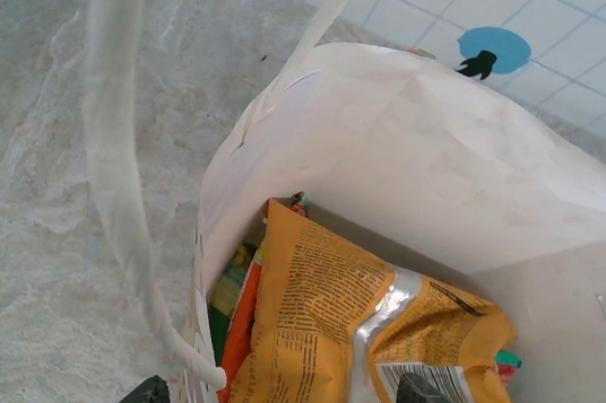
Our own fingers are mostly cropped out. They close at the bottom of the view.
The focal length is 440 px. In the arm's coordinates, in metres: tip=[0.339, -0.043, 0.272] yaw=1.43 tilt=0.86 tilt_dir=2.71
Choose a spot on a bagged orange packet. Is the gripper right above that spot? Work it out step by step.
Bagged orange packet: at (335, 345)
Spot straight below the gripper: (171, 397)
Gap right in the picture: about 0.054 m
Gap up in the picture: about 0.022 m
Picture right, in the arm's axes = (cos(yaw), sin(yaw)) = (cos(1.43), sin(1.43)) = (0.140, 0.990)
Picture up, in the arm's axes = (-sin(yaw), cos(yaw)) = (-0.990, 0.140)
Move = gap right * picture right + gap up * picture up = 0.054 * (0.140, 0.990) + 0.022 * (-0.990, 0.140) = (-0.014, 0.057) m
Target = tip + move = (0.339, -0.043) + (-0.014, 0.057) = (0.325, 0.014) m
Distance to move = sqrt((-0.014)^2 + 0.057^2) = 0.059 m
Lined up (within 0.02 m)? 0.059 >= 0.02, so no
